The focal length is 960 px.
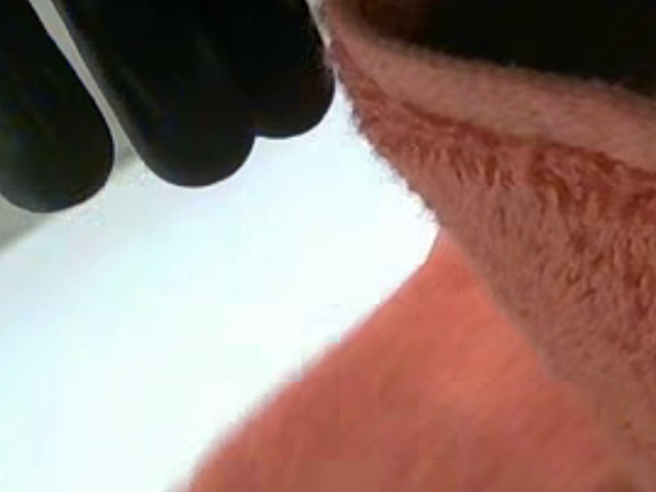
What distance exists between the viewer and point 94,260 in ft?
1.970

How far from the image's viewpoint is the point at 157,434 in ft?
1.289

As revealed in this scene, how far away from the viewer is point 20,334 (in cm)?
55.9

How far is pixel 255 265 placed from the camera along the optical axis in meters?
0.473

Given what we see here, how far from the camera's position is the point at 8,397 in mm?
493

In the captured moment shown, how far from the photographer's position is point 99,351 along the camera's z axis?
1.596 feet

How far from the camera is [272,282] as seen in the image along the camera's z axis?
0.449m

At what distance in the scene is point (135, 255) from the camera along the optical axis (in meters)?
0.572
